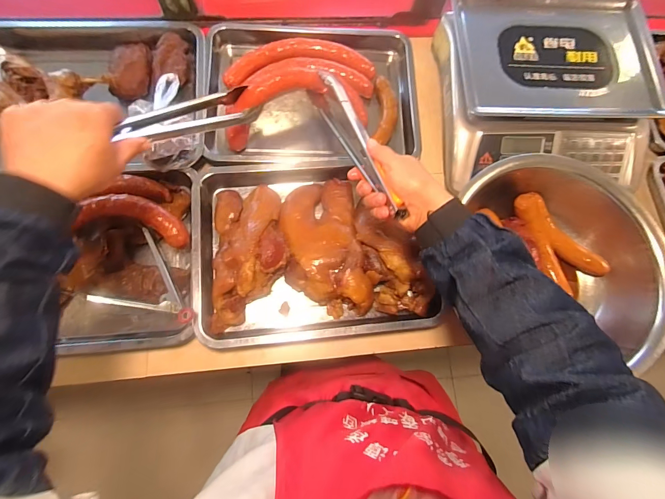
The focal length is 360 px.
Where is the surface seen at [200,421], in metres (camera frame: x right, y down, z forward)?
(-0.522, 0.679, 1.403)

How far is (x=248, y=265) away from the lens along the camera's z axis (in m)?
0.51

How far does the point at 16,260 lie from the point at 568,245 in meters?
0.71

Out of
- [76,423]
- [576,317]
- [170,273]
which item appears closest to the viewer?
[576,317]

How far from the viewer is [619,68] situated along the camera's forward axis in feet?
1.97

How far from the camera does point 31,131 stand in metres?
0.31

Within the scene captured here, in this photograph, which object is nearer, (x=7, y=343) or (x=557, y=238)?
(x=7, y=343)

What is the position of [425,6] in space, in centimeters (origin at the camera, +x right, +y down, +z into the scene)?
(18.1, -47.3, 69.1)

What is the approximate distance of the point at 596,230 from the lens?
60.0 centimetres

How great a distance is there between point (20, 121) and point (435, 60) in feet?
2.17

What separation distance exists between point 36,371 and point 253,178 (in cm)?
41.9

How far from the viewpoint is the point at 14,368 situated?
266 mm

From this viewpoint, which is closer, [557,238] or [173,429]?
[557,238]

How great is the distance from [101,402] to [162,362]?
994 millimetres

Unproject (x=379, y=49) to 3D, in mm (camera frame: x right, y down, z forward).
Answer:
(94, -401, 711)

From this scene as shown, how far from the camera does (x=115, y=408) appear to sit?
4.202 ft

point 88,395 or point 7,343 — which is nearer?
point 7,343

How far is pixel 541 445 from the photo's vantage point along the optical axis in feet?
0.97

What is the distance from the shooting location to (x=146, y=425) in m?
1.32

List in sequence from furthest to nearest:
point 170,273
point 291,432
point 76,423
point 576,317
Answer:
point 76,423 > point 170,273 > point 291,432 > point 576,317

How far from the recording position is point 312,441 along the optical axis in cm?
34.4

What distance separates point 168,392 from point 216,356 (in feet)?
3.49

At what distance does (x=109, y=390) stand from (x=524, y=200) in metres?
1.45
